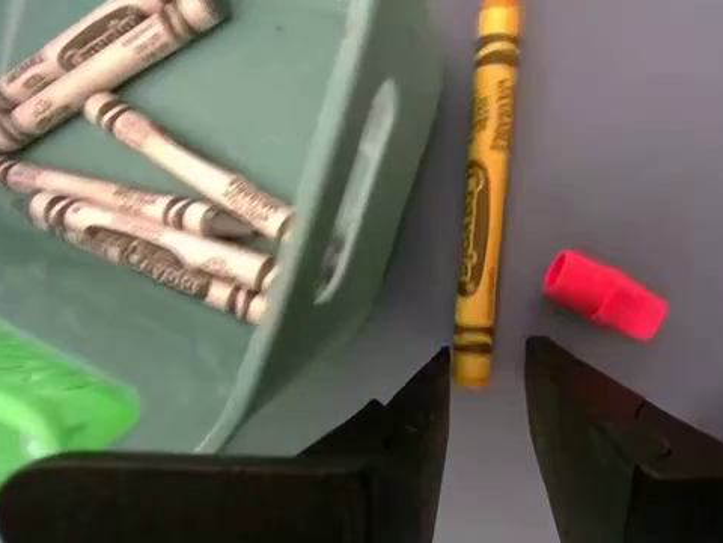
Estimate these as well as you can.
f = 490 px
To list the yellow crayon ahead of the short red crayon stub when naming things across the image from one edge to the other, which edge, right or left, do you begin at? left
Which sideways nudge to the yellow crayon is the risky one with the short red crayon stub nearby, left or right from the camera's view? right
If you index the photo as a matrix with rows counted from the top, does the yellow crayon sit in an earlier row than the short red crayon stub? yes
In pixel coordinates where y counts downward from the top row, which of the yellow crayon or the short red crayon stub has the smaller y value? the yellow crayon
